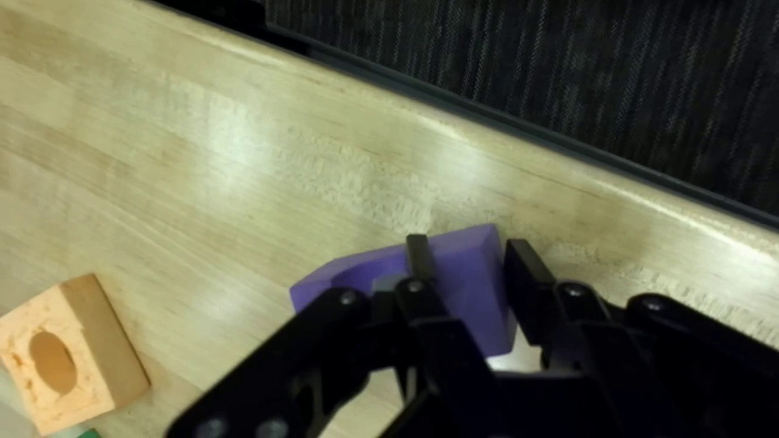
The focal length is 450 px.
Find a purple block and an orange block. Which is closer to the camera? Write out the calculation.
Purple block: at (466, 250), depth ≈ 15.2 cm
Orange block: at (85, 359), depth ≈ 24.3 cm
Depths: 15.2 < 24.3
Closer to the camera: purple block
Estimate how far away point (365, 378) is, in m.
0.120
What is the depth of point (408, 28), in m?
1.155
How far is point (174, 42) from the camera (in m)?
0.211
